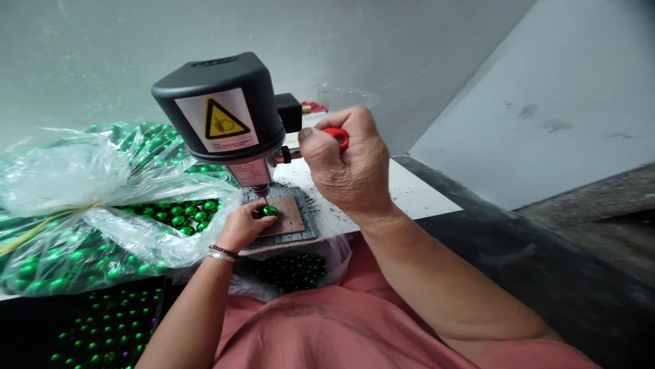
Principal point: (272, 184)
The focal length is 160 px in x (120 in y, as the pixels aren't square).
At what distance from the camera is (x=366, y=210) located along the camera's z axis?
13.0 cm

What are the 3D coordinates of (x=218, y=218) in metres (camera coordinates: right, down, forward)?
(-0.112, 0.093, 0.332)

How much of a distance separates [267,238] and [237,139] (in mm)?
277

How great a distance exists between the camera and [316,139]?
0.357 ft

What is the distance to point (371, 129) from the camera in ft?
0.366

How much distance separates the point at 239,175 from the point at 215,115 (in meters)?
0.097

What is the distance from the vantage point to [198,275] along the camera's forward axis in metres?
0.219

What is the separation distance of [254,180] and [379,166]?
0.130m

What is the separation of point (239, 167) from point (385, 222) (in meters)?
0.150

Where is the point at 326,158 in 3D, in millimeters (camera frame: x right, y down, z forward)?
(37, -23, 109)

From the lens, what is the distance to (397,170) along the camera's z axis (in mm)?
439

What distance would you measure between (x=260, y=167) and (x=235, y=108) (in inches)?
3.34

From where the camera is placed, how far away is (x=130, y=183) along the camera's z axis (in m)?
0.354

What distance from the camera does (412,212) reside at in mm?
350

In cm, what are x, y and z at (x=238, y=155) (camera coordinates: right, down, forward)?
(-2.7, -3.0, 12.3)

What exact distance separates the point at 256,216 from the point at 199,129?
0.263 meters

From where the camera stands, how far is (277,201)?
0.371 metres

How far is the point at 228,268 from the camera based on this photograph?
0.760 feet
